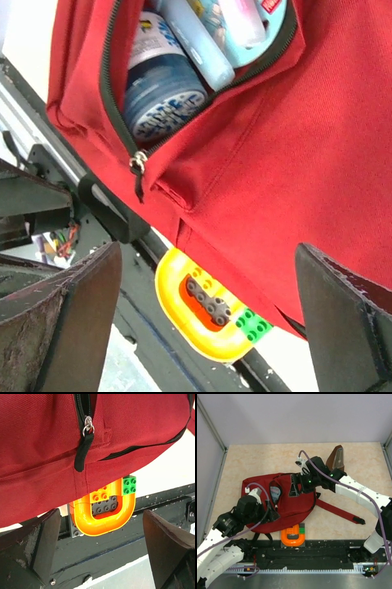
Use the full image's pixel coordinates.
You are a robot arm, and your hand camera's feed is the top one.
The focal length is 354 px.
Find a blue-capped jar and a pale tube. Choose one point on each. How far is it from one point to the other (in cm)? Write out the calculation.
Blue-capped jar: pixel (162, 90), depth ~ 22.8 cm
Pale tube: pixel (198, 41), depth ~ 24.3 cm
Offset in the image plane ~ 4.5 cm
Depth offset = 24.3 - 22.8 = 1.5 cm
Total distance = sqrt(offset in the image plane**2 + depth offset**2) = sqrt(4.5**2 + 1.5**2) = 4.7 cm
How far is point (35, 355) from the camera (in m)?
0.075
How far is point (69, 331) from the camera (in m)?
0.092
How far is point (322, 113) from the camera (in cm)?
22.0
